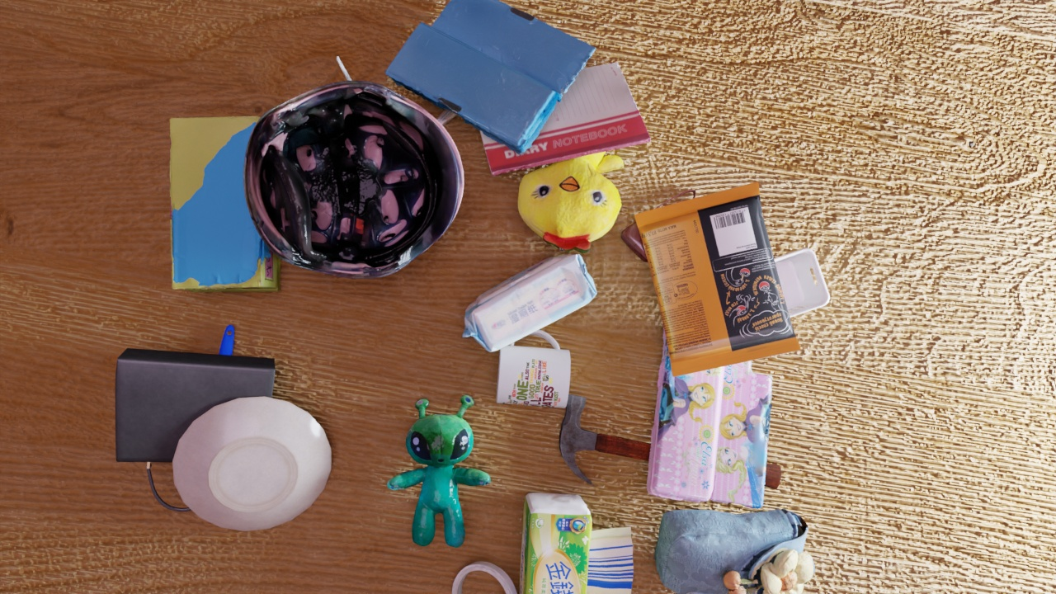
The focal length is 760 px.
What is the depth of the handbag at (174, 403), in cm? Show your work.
Endpoints: (114, 394), (272, 393)
Physical size ≈ 19.8 cm
Size in the image = sqrt((272 - 114)^2 + (394 - 393)^2) = 158 px
Distance = focal length * physical size / size in the image = 760 * 19.8 / 158 = 95.2 cm
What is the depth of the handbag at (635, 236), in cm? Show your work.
Endpoints: (692, 189), (640, 259)
Physical size ≈ 11.9 cm
Size in the image = sqrt((692 - 640)^2 + (259 - 189)^2) = 87 px
Distance = focal length * physical size / size in the image = 760 * 11.9 / 87 = 104.0 cm
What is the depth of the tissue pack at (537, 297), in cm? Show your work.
Endpoints: (462, 336), (587, 271)
Physical size ≈ 18.0 cm
Size in the image = sqrt((587 - 462)^2 + (336 - 271)^2) = 141 px
Distance = focal length * physical size / size in the image = 760 * 18.0 / 141 = 97.0 cm
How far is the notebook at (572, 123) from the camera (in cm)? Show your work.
Endpoints: (480, 135), (634, 102)
Physical size ≈ 20.8 cm
Size in the image = sqrt((634 - 480)^2 + (135 - 102)^2) = 157 px
Distance = focal length * physical size / size in the image = 760 * 20.8 / 157 = 100.7 cm
